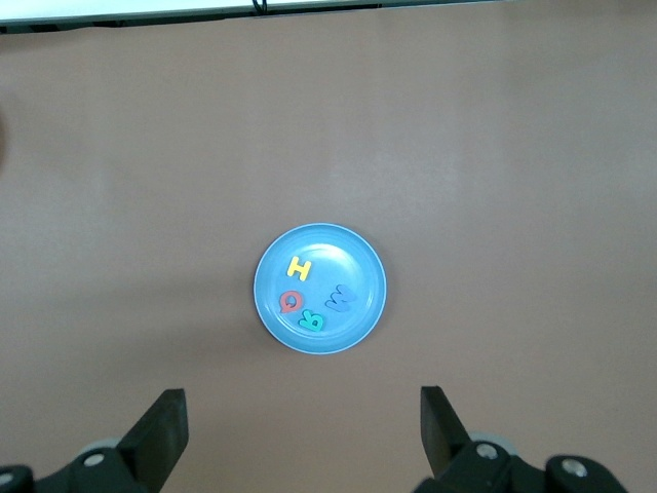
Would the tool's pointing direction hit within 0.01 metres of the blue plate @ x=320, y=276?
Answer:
no
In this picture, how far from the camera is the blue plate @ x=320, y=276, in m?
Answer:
0.610
